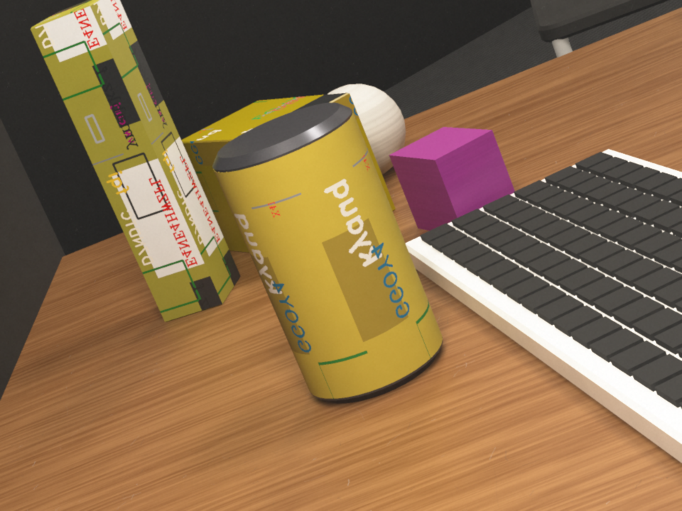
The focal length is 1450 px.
Checking: how far is the block at pixel (451, 174) from my camera right now? No need to be exact. Answer: 0.79 metres
How far does the camera sit from pixel (384, 377)? No need to be exact. Answer: 0.63 metres
What is the range offset of the box at pixel (138, 156) behind the can at pixel (329, 253)? No need to be exact. Answer: 0.22 metres
Roughly how far is the box at pixel (138, 156) from pixel (549, 187) in the actual scene? No need to be exact. Answer: 0.24 metres
Straight-line distance, the block at pixel (451, 174) to the can at pixel (329, 253)? No need to be exact. Answer: 0.19 metres
Of pixel (549, 187) and pixel (102, 209), which sits deeper in the scene? Answer: Pixel (102, 209)
